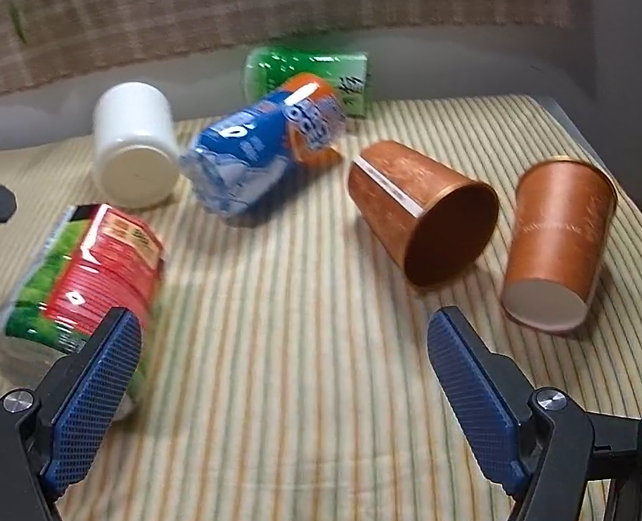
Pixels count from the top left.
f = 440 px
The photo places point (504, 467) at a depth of 7.1 centimetres.
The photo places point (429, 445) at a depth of 19.7 centimetres.
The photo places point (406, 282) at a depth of 26.3 centimetres.
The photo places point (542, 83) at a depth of 44.2 centimetres.
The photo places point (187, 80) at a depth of 41.0 centimetres.
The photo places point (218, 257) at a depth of 28.7 centimetres.
